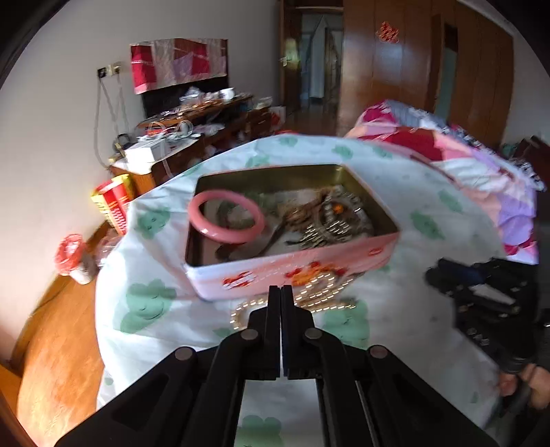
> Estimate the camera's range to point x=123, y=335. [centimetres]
13.1 cm
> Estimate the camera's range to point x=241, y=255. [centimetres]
19.2 cm
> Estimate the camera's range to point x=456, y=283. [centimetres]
13.4 cm
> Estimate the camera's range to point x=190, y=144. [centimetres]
99.7 cm
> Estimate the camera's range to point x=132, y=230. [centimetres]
21.2 cm
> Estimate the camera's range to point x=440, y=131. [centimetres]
80.7 cm
